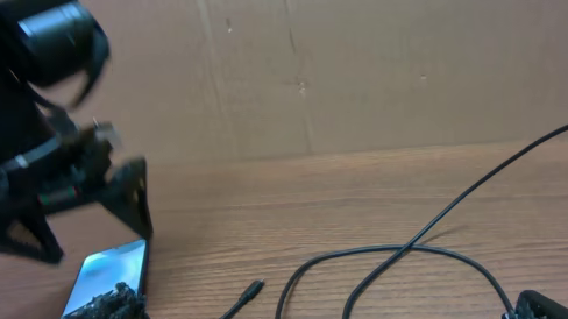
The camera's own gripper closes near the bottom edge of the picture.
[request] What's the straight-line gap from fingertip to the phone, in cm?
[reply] 41.9 cm
